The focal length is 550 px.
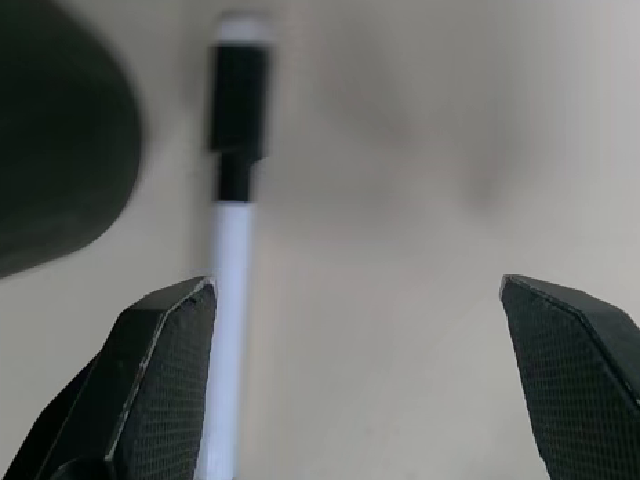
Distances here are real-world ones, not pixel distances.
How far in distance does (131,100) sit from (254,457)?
0.090 meters

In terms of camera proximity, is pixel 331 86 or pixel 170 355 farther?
pixel 331 86

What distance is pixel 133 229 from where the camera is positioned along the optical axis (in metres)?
0.126

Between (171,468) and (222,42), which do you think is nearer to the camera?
(171,468)

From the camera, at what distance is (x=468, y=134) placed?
12.2 cm

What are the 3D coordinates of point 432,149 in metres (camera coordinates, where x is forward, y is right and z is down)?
(0.123, 0.025, -0.020)

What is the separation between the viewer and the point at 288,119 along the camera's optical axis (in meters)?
0.123

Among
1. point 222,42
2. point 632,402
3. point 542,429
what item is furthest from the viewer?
point 222,42

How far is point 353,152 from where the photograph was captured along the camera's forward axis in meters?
0.124

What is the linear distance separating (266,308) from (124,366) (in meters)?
0.063

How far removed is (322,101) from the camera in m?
0.123

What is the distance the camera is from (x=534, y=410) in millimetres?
91

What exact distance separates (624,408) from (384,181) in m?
0.072

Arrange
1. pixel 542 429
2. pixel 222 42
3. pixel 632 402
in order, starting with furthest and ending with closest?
pixel 222 42
pixel 542 429
pixel 632 402

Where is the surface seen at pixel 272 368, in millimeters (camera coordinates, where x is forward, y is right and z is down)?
(131, -11, 31)

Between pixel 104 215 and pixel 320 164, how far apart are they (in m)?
0.049

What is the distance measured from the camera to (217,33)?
0.393 ft

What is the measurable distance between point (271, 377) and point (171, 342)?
5.8 centimetres

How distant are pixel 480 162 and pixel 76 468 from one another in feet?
0.326

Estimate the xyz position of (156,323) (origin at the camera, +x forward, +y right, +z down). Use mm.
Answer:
(74, -22, 11)

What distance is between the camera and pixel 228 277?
0.410ft

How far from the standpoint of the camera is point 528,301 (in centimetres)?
9.4

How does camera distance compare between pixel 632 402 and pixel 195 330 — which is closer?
pixel 632 402
